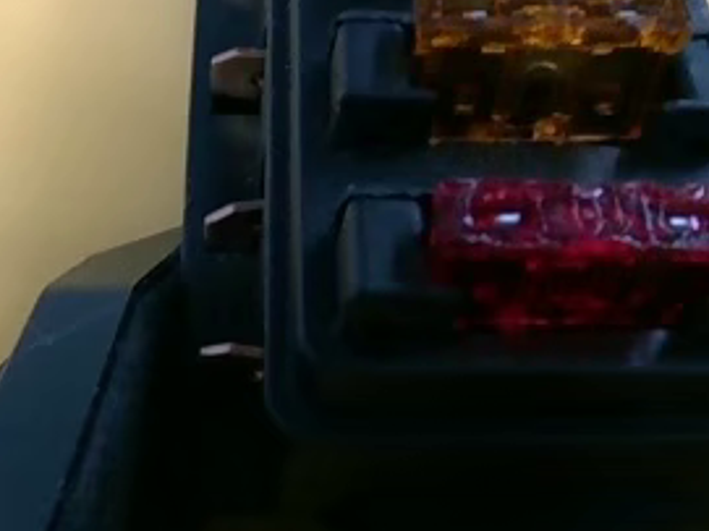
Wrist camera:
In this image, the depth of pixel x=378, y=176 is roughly 0.073m.
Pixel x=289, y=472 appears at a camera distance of 0.072m.
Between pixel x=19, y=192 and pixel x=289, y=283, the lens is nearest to pixel x=289, y=283.
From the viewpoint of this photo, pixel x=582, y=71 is 0.073m away.
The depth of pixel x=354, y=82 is 0.072m.
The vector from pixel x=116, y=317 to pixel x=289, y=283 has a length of 0.012m.
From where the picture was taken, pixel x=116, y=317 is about 0.072m away.
